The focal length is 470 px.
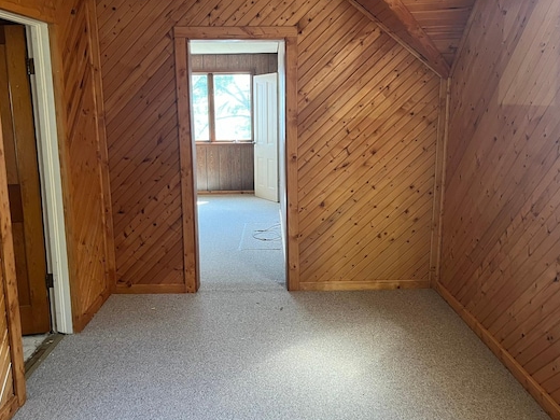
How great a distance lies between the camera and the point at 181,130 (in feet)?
12.2

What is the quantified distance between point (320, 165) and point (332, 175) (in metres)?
0.13

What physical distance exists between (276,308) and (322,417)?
1.35 m

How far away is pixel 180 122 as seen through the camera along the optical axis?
3.70 m

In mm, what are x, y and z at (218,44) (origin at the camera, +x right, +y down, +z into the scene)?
(-939, -2505, 6985)

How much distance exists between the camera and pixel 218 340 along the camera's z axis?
3.18 metres

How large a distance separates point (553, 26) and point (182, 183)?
2.71m

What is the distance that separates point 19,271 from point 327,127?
2.46 meters

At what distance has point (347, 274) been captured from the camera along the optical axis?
4.04m

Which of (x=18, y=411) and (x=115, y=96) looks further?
(x=115, y=96)

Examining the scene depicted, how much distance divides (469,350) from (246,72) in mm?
6509

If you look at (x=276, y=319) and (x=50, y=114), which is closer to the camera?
(x=50, y=114)

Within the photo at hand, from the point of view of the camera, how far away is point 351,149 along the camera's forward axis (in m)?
3.79

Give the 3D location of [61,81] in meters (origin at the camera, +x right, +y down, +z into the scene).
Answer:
(-1.43, -0.85, 3.02)

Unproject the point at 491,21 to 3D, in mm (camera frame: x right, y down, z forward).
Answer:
(1323, -1182, 2901)

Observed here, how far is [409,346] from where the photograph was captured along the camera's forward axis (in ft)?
10.1

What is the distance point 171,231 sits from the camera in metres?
3.90

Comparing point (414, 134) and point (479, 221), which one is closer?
point (479, 221)

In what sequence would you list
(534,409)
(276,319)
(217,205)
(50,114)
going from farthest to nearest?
1. (217,205)
2. (276,319)
3. (50,114)
4. (534,409)

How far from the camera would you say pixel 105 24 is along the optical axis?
11.6 feet

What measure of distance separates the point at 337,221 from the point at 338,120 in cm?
84

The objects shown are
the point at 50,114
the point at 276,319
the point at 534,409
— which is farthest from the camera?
the point at 276,319

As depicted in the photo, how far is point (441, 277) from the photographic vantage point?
3.90 meters
